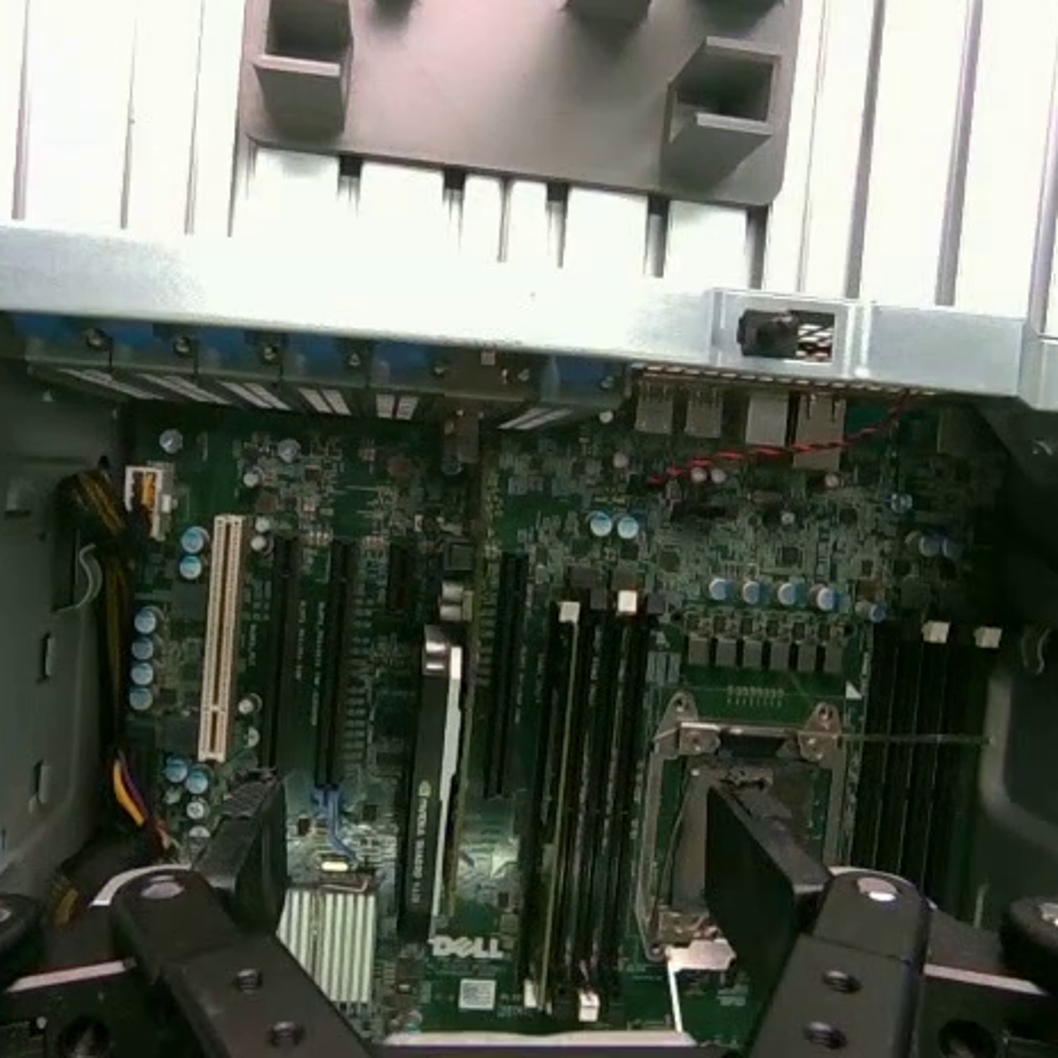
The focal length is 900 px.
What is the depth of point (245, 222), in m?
0.333
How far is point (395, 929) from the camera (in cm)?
32.8
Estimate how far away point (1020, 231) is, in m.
0.356
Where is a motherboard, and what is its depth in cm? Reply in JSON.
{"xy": [498, 657], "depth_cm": 32.7}
